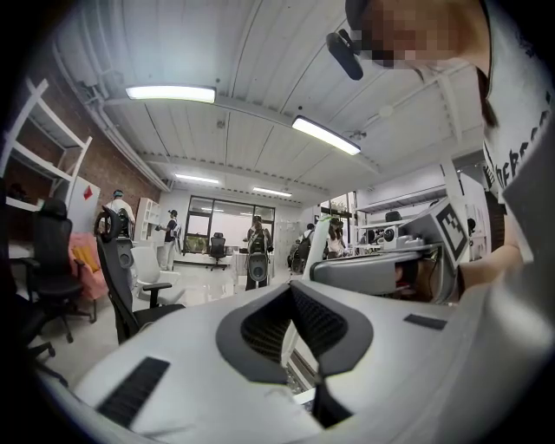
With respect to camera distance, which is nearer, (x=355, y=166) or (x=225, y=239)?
(x=355, y=166)

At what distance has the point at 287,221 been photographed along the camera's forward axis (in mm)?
4781

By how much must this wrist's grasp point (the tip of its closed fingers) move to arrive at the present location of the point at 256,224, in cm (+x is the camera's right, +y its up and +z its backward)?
(-42.0, -2.9, -186.9)

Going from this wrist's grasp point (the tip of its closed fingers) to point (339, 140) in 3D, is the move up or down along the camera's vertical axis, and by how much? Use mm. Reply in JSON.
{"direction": "up", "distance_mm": 1070}

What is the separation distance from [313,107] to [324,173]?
1.86 m

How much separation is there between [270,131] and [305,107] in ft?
2.25

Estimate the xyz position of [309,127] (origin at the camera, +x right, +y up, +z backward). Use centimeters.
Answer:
(30.4, 106.4, -132.8)

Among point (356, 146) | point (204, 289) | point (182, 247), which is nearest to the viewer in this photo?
point (356, 146)

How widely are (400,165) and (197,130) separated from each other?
3.98 m

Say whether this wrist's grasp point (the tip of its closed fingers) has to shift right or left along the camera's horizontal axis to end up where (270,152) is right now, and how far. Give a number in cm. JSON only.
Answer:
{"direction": "left", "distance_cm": 24.1}

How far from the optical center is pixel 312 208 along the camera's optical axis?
208.24 inches

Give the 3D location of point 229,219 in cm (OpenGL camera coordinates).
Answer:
(-174.6, -3.2, -405.7)

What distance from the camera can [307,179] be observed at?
11.144 feet

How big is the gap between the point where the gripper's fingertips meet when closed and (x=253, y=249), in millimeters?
1679

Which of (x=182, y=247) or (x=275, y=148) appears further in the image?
(x=182, y=247)

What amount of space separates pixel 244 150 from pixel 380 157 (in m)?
2.68

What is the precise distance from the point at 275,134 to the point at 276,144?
230 mm

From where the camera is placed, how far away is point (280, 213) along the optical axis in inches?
185.82

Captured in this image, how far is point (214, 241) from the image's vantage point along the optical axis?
364.7 cm

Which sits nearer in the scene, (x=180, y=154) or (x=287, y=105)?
(x=287, y=105)

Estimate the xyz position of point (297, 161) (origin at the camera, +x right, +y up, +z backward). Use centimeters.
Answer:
(29.8, 122.1, -264.1)

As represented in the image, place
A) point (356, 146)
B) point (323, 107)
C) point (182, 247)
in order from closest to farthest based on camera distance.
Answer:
point (323, 107) < point (356, 146) < point (182, 247)

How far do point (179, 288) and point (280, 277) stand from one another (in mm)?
2387

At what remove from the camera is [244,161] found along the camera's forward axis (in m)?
2.69

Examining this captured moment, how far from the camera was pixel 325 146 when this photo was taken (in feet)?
6.86

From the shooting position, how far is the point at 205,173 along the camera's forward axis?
313.3 centimetres

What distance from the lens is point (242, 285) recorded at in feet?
7.80
